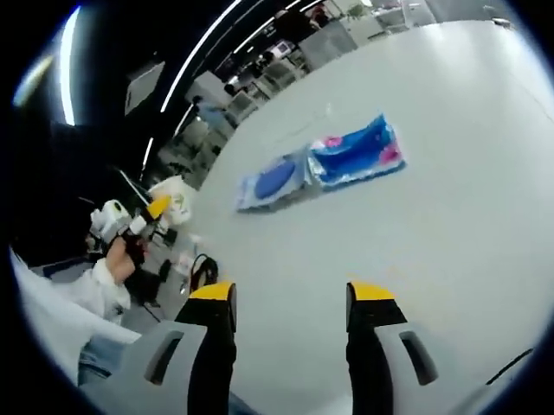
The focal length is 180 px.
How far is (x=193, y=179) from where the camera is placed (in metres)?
4.705

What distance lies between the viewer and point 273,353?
0.164 meters

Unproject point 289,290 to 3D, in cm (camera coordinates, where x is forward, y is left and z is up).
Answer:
(21.1, -0.4, -11.0)

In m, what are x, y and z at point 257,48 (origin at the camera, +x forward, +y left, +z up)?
(2.399, 0.524, 2.757)

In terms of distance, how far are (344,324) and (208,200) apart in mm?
636

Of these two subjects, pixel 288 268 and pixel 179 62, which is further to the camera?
pixel 179 62

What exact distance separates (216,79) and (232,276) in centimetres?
584.0

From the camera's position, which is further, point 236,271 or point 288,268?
point 236,271

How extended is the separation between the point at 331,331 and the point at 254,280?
146mm

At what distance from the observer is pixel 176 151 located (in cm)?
465.5

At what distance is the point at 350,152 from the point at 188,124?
5.549 m

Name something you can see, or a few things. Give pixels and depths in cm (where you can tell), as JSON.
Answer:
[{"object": "blue disc", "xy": [271, 181], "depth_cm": 35.6}, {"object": "coiled black cable", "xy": [203, 273]}]

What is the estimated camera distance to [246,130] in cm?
88.5

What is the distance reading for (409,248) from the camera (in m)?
0.143

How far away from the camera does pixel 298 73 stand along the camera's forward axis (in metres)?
2.255

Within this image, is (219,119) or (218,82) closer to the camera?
(219,119)

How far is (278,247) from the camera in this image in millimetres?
266

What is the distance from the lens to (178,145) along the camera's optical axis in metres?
4.613
